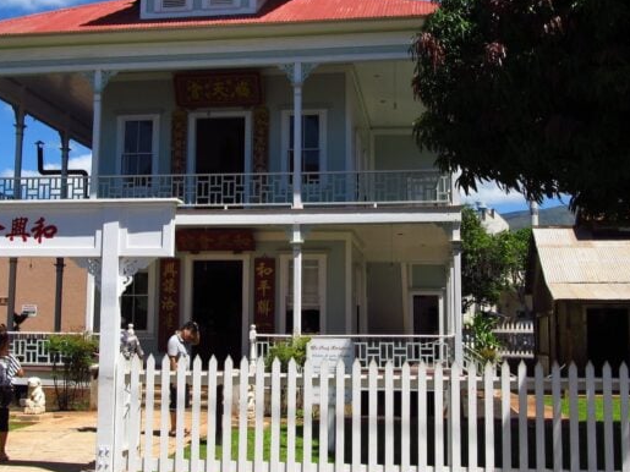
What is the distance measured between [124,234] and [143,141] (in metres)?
11.7

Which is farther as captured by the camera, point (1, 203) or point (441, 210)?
point (441, 210)

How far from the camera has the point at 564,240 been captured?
26269mm

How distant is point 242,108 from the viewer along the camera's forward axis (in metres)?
20.2

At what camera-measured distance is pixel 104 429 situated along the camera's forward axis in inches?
355

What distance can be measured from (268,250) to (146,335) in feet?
10.7

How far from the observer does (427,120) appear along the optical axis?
34.3ft

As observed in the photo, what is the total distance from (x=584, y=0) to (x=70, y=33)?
1249 centimetres

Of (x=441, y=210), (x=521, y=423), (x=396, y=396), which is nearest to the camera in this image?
(x=521, y=423)

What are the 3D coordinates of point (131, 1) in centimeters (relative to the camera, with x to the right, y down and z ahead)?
(-451, -576, 2215)

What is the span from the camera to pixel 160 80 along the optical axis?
20.6m

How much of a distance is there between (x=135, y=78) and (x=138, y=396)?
42.0ft

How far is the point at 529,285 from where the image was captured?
102ft

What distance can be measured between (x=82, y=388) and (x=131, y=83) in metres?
7.21

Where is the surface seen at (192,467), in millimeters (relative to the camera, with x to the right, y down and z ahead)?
(-1189, 2246, 8920)

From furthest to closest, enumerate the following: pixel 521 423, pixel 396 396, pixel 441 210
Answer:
pixel 441 210
pixel 396 396
pixel 521 423

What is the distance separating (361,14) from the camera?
720 inches

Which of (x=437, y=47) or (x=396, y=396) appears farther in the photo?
(x=396, y=396)

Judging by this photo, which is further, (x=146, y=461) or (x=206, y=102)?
(x=206, y=102)

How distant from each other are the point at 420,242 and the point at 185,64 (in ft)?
23.7

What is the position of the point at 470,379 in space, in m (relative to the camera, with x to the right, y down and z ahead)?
(1.48, 1.37, 8.84)

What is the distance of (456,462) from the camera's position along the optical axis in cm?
875

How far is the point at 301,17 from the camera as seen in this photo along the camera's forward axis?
60.6 feet
